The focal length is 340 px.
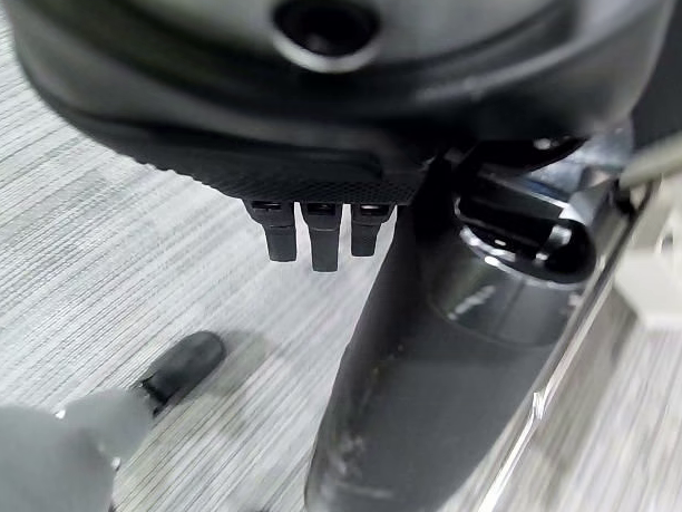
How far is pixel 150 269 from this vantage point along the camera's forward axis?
56.4 cm

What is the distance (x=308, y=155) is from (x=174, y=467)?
2.023ft

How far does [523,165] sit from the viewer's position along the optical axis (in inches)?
2.45

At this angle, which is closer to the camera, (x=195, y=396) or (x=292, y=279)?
(x=195, y=396)

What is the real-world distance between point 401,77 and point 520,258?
0.130 ft

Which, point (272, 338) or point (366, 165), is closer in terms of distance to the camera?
point (366, 165)

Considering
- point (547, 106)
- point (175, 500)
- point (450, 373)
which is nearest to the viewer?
point (547, 106)

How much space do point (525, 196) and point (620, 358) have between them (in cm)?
112.7

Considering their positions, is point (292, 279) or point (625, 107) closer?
point (625, 107)

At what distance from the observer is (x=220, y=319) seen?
57.9 centimetres

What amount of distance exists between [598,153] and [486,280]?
0.029 m

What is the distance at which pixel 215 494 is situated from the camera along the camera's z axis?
52.7 cm

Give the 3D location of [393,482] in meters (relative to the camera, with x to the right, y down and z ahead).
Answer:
(0.014, 0.061, 0.089)

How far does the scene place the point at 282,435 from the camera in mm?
574

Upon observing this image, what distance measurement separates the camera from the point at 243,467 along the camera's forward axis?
1.791 feet

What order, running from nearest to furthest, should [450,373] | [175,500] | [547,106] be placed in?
[547,106] → [450,373] → [175,500]

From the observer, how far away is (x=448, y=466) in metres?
0.082

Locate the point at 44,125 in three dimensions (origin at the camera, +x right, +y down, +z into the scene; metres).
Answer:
(-0.460, -0.202, 0.560)

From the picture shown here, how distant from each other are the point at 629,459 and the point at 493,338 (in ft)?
3.785

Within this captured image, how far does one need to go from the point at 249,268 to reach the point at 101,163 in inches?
11.05

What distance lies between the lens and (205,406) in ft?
1.794

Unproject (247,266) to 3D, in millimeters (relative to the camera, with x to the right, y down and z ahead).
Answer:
(-163, 18, 610)

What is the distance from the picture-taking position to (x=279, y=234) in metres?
0.148
